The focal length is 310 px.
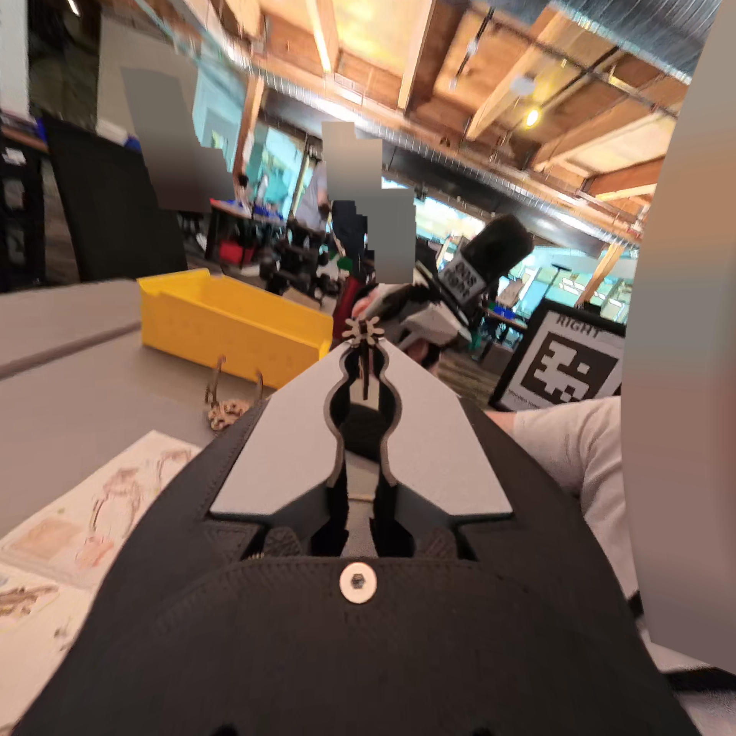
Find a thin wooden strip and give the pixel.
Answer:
(365,372)

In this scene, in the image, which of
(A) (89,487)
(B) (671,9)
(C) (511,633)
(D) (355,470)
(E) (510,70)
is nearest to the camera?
(C) (511,633)

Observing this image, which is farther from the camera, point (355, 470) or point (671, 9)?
point (671, 9)

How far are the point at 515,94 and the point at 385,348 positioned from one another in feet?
16.631

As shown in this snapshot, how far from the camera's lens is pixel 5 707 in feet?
0.484

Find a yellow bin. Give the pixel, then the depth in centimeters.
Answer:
[235, 318], 46.7 centimeters

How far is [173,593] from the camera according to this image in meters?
0.052

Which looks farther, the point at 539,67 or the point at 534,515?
the point at 539,67

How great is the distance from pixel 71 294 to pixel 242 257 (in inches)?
163.05

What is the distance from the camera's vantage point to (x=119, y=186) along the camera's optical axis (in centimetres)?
84.0

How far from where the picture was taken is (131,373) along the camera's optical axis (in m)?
0.423

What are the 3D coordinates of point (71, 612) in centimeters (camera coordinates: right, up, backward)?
(-17.9, -14.8, -18.6)

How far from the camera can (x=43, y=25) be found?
14.322 feet

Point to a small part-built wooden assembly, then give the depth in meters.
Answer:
(229, 404), 0.408 meters

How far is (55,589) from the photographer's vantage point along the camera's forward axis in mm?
196

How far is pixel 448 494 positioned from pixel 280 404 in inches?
2.13

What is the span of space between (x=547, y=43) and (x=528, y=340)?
378.6 centimetres

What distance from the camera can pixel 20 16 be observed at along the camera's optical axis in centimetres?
355.1

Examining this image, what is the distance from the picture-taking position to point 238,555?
5.8cm

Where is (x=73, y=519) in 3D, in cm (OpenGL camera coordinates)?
(-22.8, -11.8, -24.0)
